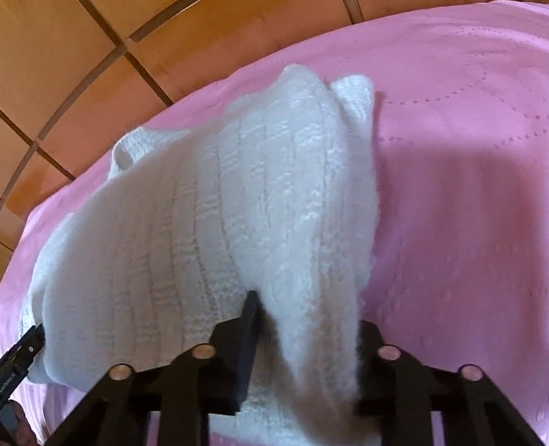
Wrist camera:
the surface at 201,224 range from camera = 13.9 cm
camera-to-surface at 233,223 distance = 12.9 cm
the surface at 84,273 z-depth = 17.2 cm
